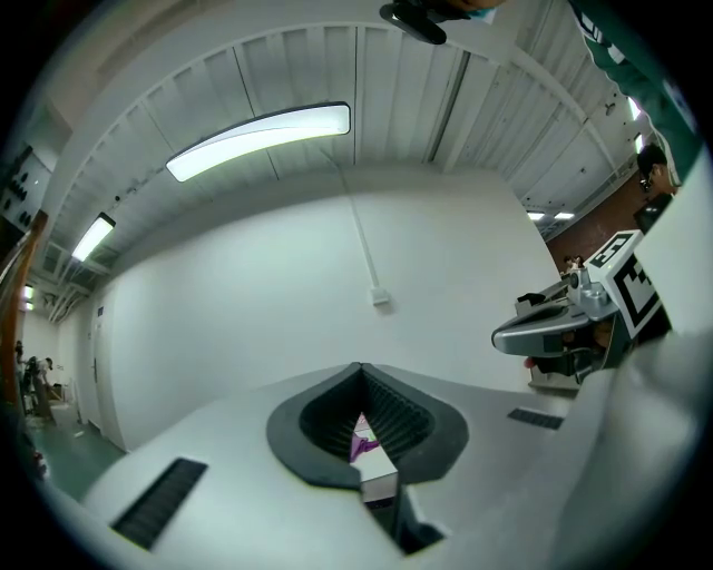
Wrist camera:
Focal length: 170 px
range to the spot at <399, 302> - 94 cm
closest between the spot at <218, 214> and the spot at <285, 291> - the spot at <285, 291>
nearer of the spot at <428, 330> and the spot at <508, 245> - the spot at <428, 330>
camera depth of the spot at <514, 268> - 103 cm
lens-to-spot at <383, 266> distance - 101 cm
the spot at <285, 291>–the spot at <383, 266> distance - 61 cm
